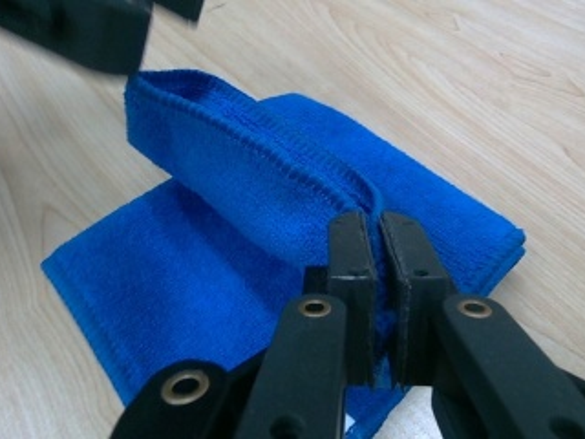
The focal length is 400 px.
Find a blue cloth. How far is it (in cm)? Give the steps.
Position in the image: (176, 278)
Endpoints: (42, 265), (406, 155)
Span in pixels = sqrt((406 - 42)**2 + (265 - 155)**2) = 380 px
Actual span ~ 16.2 cm
Distance from the camera = focal length * actual span / span in pixels = 400 * 16.2 / 380 = 17.1 cm
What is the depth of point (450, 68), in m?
0.262
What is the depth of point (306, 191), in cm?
10.0
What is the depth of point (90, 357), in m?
0.161
